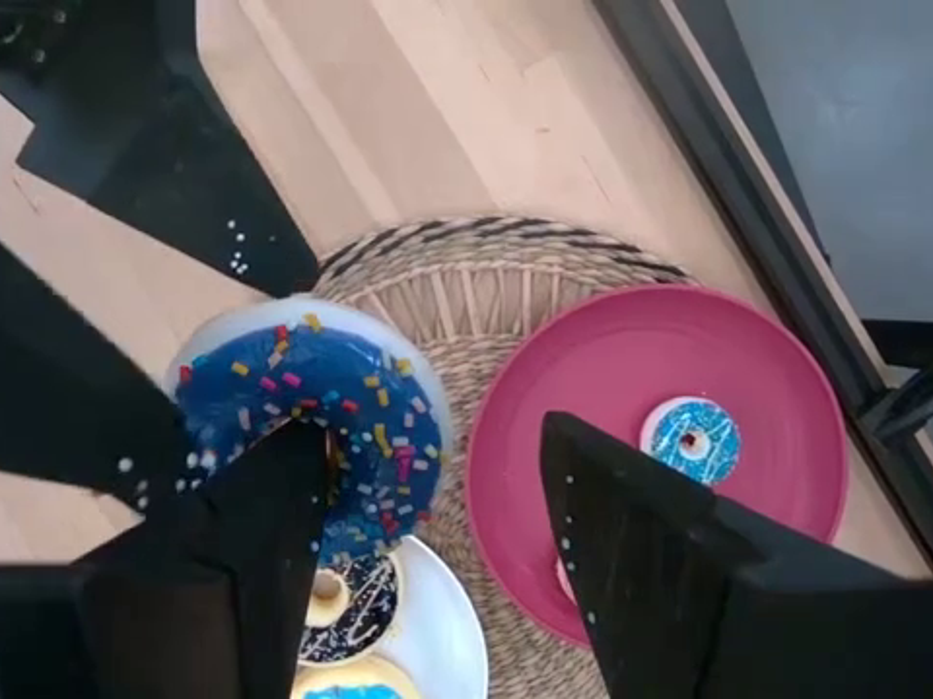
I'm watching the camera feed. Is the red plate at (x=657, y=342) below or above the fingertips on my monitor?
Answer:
Above.
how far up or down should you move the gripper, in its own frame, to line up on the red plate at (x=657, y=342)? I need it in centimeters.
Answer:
5.8 centimeters down.
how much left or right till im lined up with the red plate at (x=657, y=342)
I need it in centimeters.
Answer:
13.7 centimeters to the right.
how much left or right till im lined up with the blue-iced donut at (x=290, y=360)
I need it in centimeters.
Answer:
2.3 centimeters to the left.
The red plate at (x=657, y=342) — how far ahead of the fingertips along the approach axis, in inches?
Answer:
8.4 inches.
